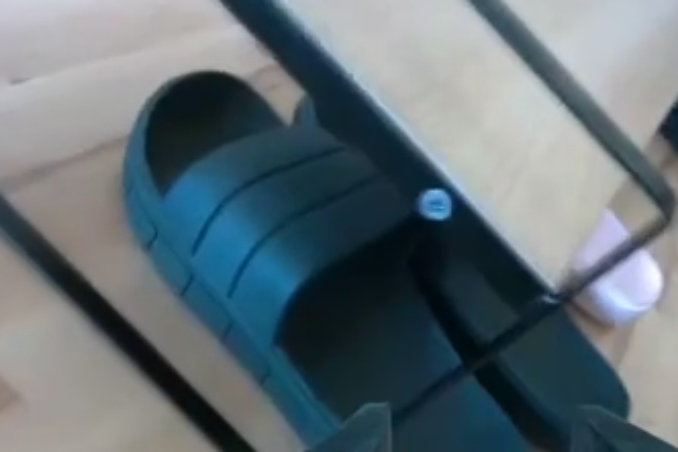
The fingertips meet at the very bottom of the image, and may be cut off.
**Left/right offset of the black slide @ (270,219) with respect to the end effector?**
Something like 2.8 in left.

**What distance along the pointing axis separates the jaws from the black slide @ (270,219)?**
About 6.2 in, forward only.

